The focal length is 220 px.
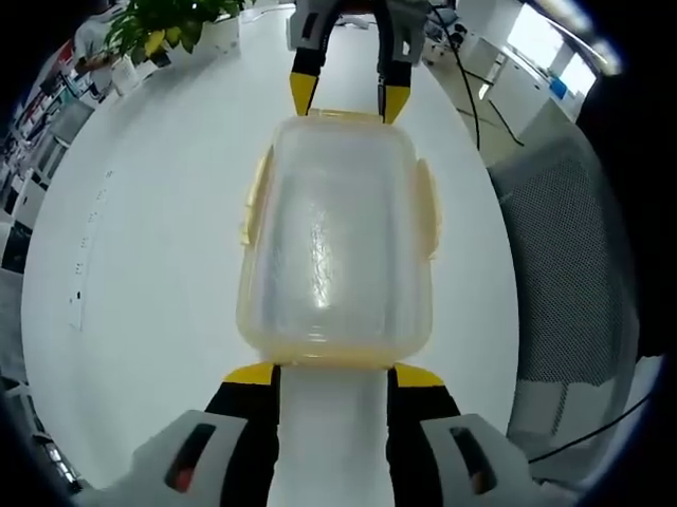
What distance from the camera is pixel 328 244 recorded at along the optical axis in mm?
183

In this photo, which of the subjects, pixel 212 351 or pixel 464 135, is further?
pixel 464 135

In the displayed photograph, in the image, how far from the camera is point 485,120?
155.5cm

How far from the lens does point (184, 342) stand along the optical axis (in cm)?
16.2

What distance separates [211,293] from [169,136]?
0.264m

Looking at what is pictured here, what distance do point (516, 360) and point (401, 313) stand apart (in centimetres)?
17.4

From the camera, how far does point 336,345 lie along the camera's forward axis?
0.523 feet

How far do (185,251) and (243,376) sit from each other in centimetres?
15.8

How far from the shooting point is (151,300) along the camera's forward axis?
16.9 cm

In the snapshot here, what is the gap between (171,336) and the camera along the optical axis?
0.532ft

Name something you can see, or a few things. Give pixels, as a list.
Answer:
- clear plastic container (336, 238)
- potted plant (159, 26)
- grey mesh chair (571, 242)
- white round table (136, 275)

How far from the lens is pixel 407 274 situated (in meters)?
0.193

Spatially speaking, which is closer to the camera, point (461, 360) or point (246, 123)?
point (461, 360)

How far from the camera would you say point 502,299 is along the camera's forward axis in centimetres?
19.8

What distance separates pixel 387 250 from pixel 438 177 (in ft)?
0.404

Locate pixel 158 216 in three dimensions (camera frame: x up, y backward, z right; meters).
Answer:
(0.052, -0.194, -0.204)

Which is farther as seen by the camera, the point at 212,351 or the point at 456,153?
the point at 456,153

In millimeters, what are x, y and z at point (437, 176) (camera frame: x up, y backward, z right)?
(100, -233, 120)
